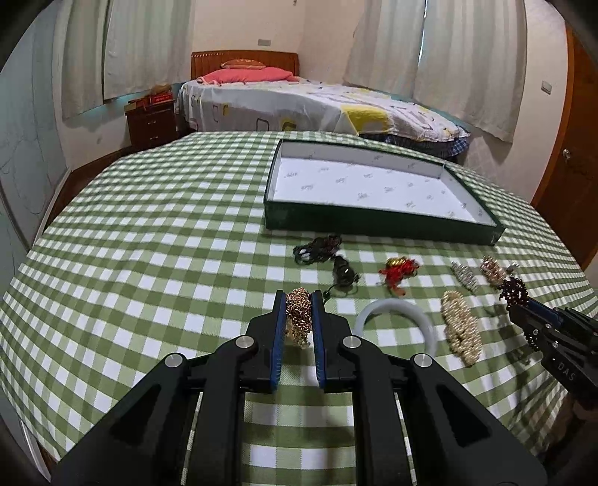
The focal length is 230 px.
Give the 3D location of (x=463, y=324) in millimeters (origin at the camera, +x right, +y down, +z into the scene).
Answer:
(136, 69, 146)

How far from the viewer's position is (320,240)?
0.217m

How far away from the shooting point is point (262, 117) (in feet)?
2.790

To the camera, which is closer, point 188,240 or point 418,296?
point 418,296

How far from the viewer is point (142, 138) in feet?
5.091

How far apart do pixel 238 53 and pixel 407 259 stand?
2.740 m

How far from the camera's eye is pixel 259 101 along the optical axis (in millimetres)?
837

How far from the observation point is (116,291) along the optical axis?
0.156 m

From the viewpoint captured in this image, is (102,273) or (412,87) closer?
(102,273)

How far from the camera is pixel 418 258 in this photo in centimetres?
22.3

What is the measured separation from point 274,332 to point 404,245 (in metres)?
0.200

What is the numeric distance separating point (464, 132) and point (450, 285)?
5.683 ft

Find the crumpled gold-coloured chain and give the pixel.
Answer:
(298,312)

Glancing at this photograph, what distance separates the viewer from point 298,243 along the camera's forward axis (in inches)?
8.93

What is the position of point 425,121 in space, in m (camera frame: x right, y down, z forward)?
(0.710, -0.676, 1.029)

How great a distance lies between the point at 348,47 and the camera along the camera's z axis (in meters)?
1.738

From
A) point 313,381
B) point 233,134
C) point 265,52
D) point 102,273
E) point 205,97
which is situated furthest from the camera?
point 265,52

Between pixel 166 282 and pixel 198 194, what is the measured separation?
0.147 m
